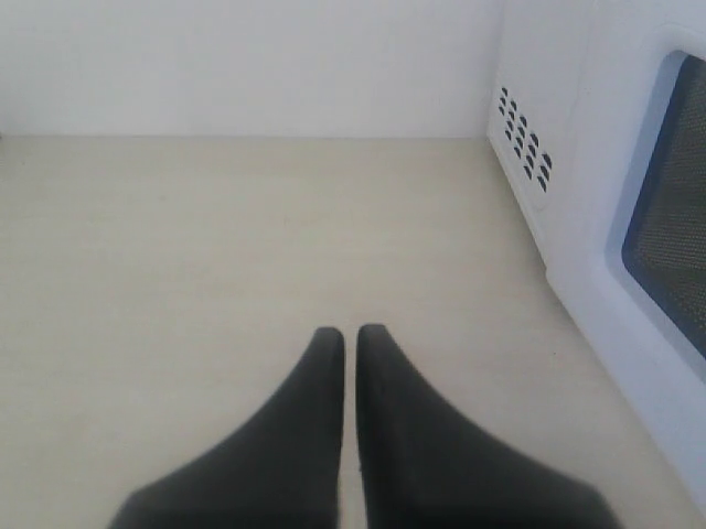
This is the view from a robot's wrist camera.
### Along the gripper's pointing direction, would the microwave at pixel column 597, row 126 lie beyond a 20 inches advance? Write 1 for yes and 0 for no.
0

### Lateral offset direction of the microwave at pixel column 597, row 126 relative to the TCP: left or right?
Looks like right.

